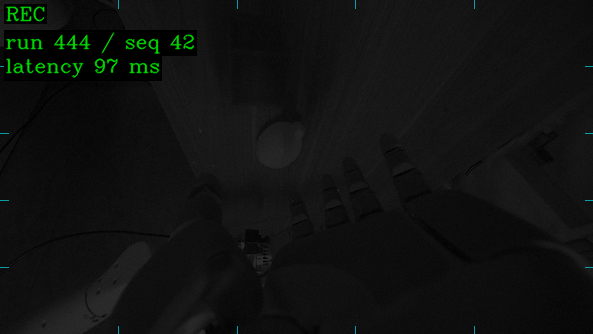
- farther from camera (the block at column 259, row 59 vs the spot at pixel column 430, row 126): spot at pixel column 430, row 126
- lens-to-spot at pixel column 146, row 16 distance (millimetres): 180
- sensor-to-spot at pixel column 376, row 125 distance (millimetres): 363
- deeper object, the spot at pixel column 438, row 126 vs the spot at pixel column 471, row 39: spot at pixel column 438, row 126
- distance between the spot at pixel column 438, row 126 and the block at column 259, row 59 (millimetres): 386
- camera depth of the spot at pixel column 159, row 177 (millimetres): 974
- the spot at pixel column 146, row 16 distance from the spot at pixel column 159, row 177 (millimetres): 948
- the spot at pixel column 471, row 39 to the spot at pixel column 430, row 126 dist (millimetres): 162
